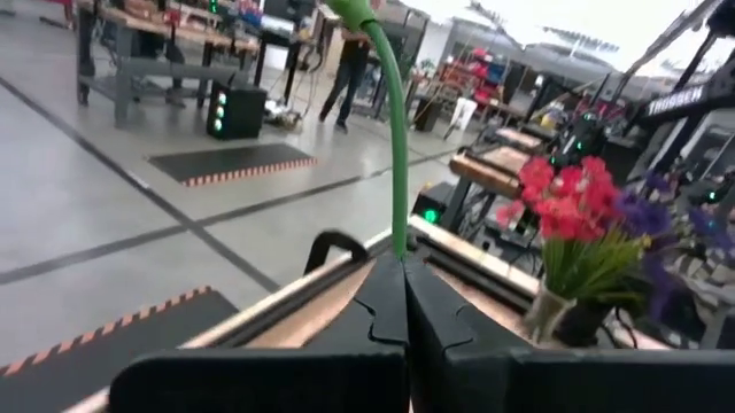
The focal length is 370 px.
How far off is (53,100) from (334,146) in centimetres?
238.4

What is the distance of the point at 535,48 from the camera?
467.0 centimetres

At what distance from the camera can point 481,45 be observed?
500.8cm

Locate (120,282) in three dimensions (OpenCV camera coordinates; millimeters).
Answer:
(-1037, 304, 1531)

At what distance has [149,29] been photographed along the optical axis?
8.451 feet

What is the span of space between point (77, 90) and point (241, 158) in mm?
1409

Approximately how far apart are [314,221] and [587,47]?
405.7cm

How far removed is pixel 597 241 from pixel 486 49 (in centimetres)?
522.6

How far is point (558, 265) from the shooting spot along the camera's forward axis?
17.93 inches

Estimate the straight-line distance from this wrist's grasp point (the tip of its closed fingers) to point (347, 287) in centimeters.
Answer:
50.1

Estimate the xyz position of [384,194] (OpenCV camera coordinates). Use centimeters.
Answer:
(12.7, -13.4, 331.1)

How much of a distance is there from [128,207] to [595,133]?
7.105 feet

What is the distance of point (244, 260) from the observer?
1.911 meters

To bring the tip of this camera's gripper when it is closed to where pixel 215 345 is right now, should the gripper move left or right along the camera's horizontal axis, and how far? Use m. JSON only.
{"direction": "left", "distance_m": 0.180}

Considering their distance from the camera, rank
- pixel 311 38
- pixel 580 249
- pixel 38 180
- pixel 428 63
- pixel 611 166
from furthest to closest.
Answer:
pixel 428 63 > pixel 311 38 > pixel 38 180 > pixel 611 166 > pixel 580 249

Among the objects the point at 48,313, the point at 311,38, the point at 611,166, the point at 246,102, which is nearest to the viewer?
the point at 611,166

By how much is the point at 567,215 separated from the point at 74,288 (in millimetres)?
1749

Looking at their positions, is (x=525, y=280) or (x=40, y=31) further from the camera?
(x=40, y=31)

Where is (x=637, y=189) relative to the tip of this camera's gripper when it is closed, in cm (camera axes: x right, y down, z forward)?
(28.3, -4.1, 29.3)

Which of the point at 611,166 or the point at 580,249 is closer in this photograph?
the point at 580,249

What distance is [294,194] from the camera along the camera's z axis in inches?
108.63

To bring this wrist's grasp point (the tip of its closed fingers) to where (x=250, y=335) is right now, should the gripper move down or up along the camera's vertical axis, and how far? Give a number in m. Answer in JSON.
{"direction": "down", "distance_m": 0.131}

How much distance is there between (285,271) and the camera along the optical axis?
1939 millimetres

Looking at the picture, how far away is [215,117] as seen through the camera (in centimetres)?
319.2

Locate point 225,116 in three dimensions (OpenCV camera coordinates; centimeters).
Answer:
(-122.4, -79.1, 315.1)

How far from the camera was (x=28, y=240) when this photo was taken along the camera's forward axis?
1.578m

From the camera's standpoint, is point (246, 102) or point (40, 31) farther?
point (40, 31)
